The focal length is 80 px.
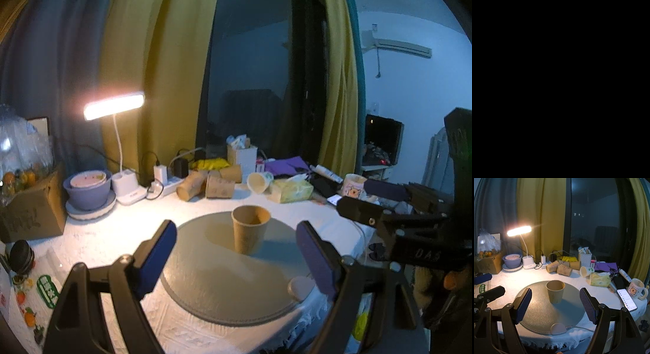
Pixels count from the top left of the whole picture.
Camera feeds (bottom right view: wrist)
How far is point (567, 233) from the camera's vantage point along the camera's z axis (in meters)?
0.67

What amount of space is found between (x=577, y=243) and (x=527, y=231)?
0.49 m

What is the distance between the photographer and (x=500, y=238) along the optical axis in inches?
21.40

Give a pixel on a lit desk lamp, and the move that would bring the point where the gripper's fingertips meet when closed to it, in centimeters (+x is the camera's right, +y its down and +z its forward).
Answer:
[519, 231], offset (-23.7, -24.7, 28.9)

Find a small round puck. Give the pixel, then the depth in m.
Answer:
(558, 328), 0.210 m

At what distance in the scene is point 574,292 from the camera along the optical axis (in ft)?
1.30

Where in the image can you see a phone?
[626,299]

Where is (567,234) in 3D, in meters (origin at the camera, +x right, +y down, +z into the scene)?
(0.049, -0.265, 0.676)

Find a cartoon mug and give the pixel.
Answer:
(636, 289)

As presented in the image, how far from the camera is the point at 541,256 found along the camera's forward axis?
63.9 cm

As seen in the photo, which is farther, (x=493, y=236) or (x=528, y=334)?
(x=493, y=236)

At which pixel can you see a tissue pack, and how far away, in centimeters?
(600, 281), 42.3 centimeters

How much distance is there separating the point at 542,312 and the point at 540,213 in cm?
62.9

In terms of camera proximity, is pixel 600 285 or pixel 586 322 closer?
pixel 586 322

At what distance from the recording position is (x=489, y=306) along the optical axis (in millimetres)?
229

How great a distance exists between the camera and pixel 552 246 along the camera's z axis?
65.3 cm

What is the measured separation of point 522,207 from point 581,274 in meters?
0.63

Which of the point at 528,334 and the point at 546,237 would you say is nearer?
the point at 528,334

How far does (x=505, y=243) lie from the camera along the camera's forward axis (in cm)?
59.3

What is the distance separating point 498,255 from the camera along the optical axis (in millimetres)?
477

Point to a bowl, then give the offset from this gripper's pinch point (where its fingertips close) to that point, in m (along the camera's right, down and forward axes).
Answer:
(512, 261), offset (-0.335, -0.072, 0.385)

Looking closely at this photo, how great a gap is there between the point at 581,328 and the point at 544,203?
728 mm

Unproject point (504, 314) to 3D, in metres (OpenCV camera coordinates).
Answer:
(-0.052, 0.045, 0.054)
